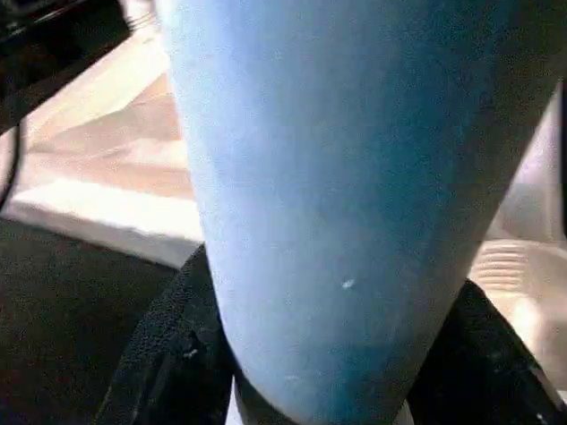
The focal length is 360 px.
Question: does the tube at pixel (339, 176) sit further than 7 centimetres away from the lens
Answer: no

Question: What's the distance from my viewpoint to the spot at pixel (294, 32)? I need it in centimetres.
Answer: Depth: 3.5 centimetres.

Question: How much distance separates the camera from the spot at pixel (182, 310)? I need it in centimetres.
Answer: The camera is 6.9 centimetres from the spot at pixel (182, 310).

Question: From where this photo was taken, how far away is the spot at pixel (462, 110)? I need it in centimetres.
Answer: That's 3.8 centimetres.

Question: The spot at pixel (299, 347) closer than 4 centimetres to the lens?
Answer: no

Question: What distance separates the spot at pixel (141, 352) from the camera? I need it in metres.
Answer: It's roughly 0.062 metres from the lens.

